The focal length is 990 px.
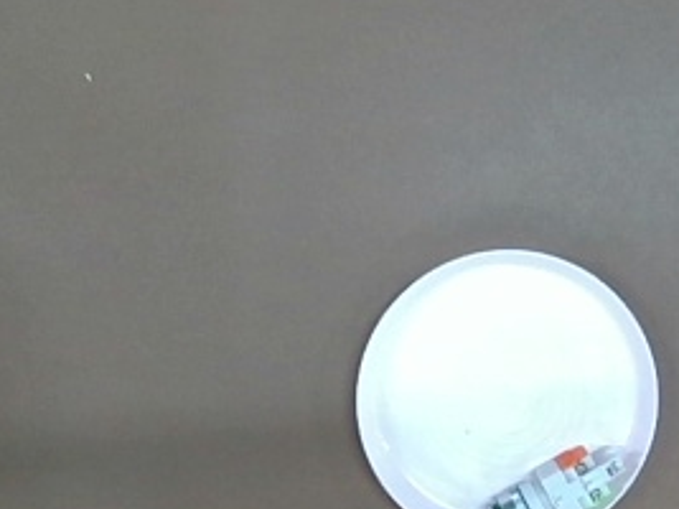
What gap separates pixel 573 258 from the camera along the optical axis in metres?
0.608

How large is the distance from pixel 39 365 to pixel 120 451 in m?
0.074

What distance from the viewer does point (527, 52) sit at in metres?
0.613

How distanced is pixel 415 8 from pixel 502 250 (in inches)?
6.11

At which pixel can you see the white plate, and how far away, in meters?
(474,383), 0.607 meters

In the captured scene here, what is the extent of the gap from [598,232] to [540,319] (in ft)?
0.212

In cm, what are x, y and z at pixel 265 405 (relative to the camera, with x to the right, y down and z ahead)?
(-4.6, 9.6, 62.3)

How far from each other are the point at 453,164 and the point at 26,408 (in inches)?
12.22

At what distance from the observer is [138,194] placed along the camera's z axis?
0.633 m

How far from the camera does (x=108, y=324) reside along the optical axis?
0.633m

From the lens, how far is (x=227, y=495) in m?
0.624

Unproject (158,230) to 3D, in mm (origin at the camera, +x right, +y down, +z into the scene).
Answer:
(-111, -13, 632)

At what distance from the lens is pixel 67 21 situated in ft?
2.097

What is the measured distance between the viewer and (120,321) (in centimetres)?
63.3

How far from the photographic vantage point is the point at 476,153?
0.615m
